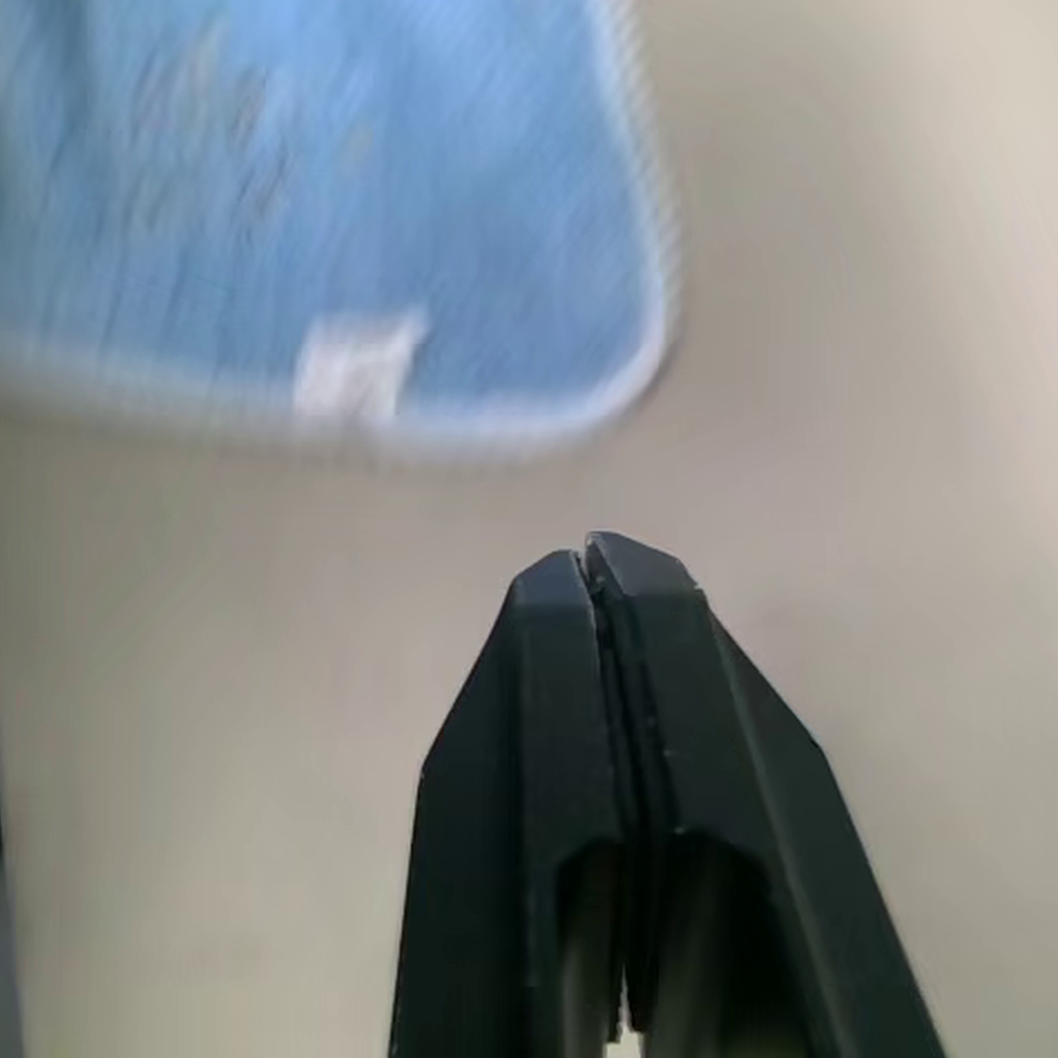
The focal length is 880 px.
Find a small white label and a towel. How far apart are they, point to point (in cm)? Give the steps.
Small white label: pixel (353, 364), depth ≈ 20.3 cm
Towel: pixel (300, 210), depth ≈ 21.5 cm
Difference in the image plane ≈ 4.3 cm
Depth difference = 21.5 - 20.3 = 1.2 cm
Distance = sqrt(difference in the image plane^2 + depth difference^2) = sqrt(4.3^2 + 1.2^2) = 4.5 cm
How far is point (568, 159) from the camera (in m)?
0.218
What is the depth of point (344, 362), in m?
0.204
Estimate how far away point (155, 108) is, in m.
0.223
